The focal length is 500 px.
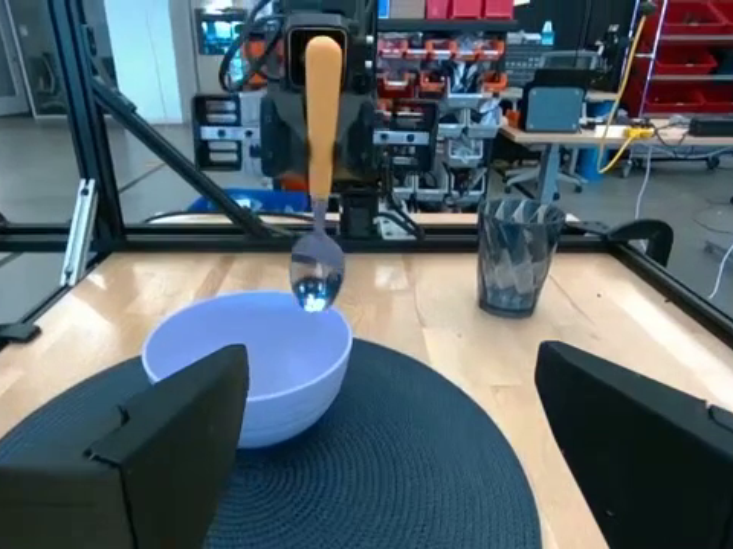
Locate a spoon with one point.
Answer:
[316,199]

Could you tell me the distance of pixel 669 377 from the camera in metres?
0.457

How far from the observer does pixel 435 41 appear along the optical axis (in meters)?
2.085

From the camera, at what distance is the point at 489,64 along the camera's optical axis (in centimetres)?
214.9

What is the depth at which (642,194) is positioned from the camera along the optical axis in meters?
3.937

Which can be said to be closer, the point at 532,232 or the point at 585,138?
the point at 532,232

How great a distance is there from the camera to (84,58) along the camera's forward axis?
58.8 centimetres

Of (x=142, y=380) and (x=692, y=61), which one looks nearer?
(x=142, y=380)

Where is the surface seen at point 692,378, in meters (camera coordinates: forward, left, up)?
(0.455, -0.292, -0.094)

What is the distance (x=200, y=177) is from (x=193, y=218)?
0.150 metres

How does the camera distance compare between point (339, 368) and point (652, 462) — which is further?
point (339, 368)

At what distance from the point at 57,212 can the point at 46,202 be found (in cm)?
25.7

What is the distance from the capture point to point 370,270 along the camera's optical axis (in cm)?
66.0

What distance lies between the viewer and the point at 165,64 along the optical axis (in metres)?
4.815

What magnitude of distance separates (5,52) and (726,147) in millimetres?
6140

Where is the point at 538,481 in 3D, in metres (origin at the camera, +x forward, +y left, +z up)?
(0.342, -0.117, -0.142)

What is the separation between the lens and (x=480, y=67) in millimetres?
2145

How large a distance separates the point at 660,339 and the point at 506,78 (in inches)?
77.66
